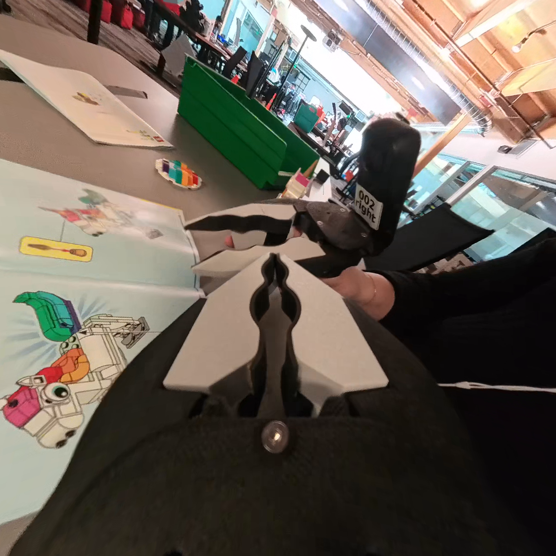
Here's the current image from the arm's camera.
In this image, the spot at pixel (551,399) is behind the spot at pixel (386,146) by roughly 3.3 cm.
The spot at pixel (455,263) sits 209.5 cm from the camera.
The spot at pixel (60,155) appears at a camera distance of 23.4 cm.
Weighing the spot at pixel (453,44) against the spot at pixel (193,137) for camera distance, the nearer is the spot at pixel (193,137).
